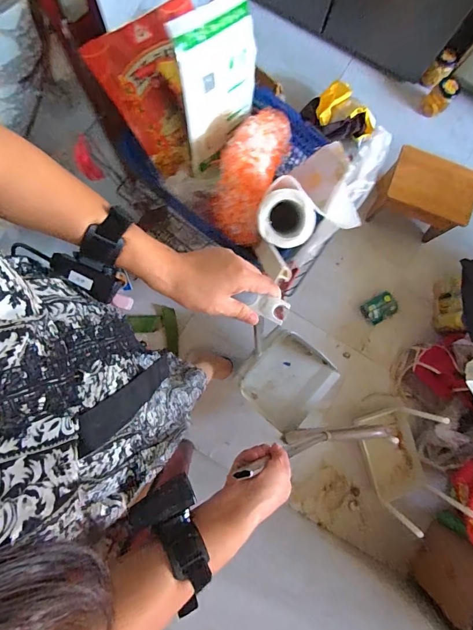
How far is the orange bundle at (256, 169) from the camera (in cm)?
57.2
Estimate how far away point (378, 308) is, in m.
1.345
